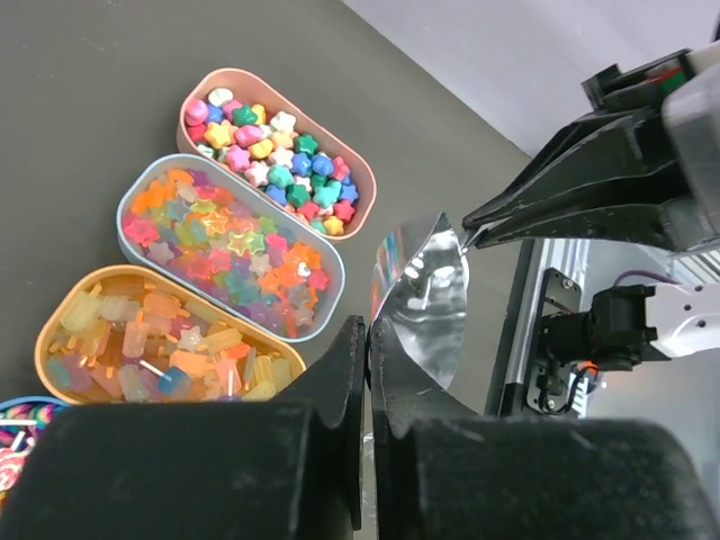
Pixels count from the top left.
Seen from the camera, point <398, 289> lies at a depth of 14.3 centimeters.
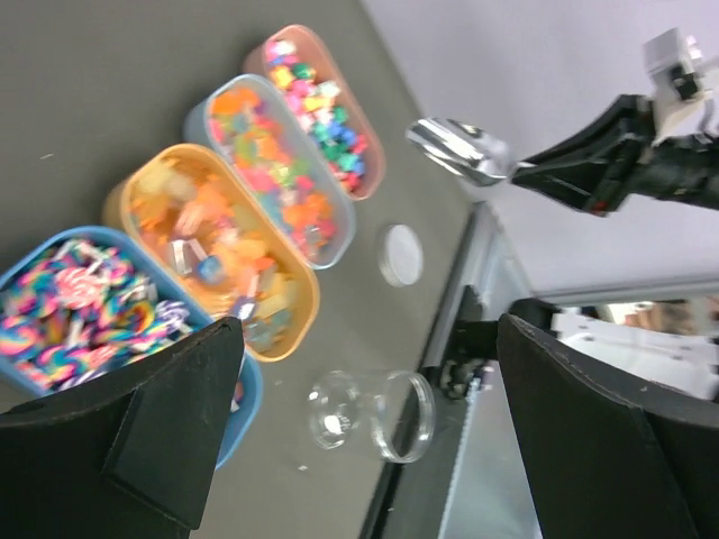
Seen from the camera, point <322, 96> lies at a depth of 48.6 centimeters.
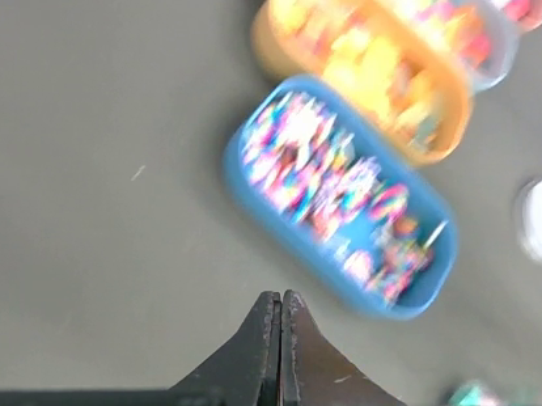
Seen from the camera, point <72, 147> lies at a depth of 32.7 centimeters.
